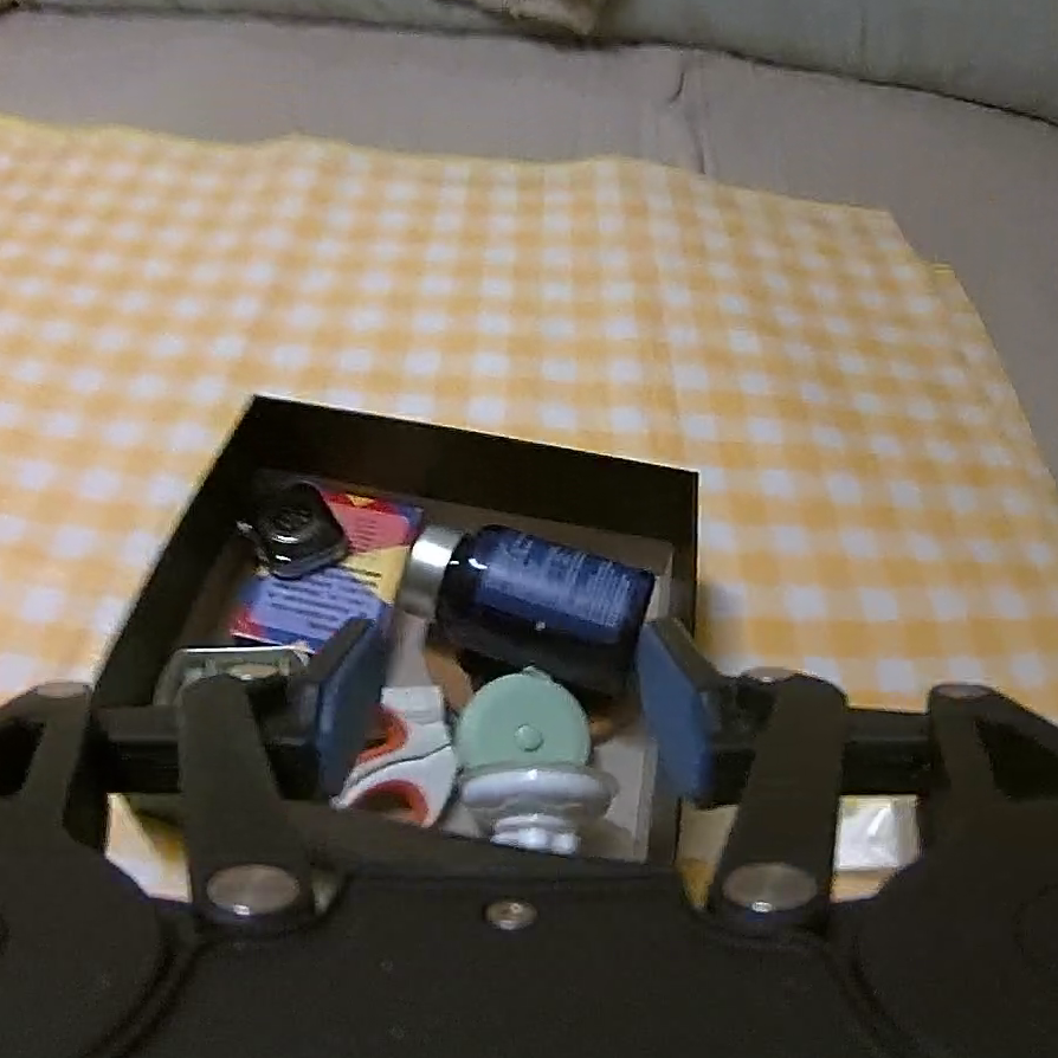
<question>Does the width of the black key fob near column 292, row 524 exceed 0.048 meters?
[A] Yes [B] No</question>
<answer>B</answer>
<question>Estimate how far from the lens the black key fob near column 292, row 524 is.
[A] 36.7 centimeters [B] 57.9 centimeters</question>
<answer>A</answer>
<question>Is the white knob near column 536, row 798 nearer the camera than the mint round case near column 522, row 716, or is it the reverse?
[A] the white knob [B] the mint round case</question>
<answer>A</answer>
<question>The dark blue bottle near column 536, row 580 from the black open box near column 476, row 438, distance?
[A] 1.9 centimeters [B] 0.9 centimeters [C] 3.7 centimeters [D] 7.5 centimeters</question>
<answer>D</answer>
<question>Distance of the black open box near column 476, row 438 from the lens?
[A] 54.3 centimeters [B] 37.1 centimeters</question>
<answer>B</answer>
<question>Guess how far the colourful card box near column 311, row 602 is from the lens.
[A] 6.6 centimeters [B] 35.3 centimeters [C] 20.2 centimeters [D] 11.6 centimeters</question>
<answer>B</answer>
